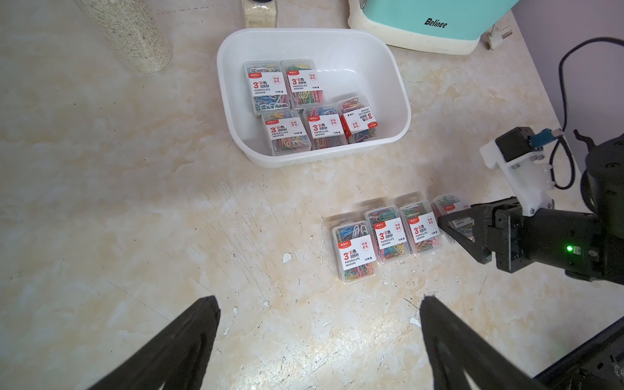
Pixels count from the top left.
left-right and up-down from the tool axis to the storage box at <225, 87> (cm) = 9.7 left / 7.3 up
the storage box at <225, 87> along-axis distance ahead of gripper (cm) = 20.0
